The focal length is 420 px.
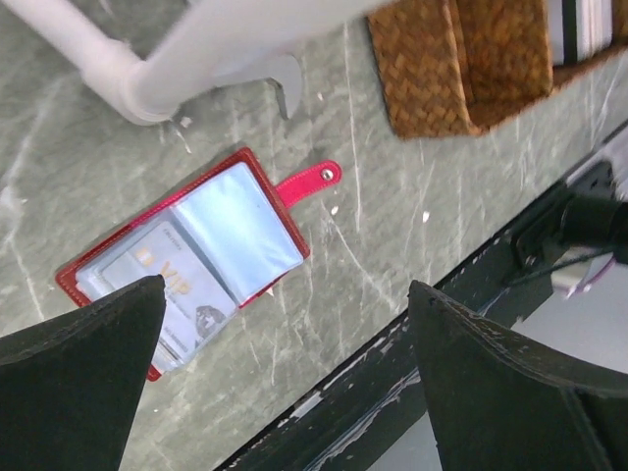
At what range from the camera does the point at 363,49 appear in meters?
0.356

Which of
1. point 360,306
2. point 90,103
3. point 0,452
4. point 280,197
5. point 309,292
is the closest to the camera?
point 0,452

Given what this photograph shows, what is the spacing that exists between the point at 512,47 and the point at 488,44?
0.023 m

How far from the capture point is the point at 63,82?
25.4 centimetres

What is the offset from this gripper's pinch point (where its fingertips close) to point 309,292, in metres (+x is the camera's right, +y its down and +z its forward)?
(0.006, 0.032, 0.222)

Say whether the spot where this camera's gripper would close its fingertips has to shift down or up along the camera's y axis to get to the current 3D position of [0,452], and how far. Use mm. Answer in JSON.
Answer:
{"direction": "down", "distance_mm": 18}

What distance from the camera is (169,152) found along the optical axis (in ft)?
0.961

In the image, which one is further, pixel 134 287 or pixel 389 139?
pixel 389 139

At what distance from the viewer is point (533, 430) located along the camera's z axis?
0.069 m

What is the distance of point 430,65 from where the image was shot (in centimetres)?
30.9

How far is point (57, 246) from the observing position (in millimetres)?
268

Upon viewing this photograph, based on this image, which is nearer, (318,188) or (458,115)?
(458,115)

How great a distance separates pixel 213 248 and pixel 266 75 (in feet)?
0.429

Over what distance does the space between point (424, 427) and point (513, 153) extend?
0.318 metres

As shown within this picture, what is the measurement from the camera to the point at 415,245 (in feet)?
1.386

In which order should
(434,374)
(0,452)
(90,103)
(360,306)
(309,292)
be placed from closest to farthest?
(0,452)
(434,374)
(90,103)
(309,292)
(360,306)

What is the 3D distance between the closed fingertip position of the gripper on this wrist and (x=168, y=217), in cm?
16.8

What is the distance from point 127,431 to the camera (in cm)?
11.8

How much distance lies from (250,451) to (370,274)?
7.51 inches

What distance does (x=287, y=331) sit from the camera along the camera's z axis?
36.6 cm

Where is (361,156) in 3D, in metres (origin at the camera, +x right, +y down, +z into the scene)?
(0.041, -0.069, 0.373)

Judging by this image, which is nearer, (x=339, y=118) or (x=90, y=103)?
(x=90, y=103)

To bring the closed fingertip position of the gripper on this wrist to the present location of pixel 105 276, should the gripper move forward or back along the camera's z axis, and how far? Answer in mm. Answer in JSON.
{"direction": "forward", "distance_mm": 115}

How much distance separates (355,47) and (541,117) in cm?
26.1

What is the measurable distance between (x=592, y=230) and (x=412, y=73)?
0.311m

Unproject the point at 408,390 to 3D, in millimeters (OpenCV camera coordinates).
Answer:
(99, 162, 445)

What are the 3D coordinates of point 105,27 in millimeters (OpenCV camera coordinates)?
(-131, -131, 261)
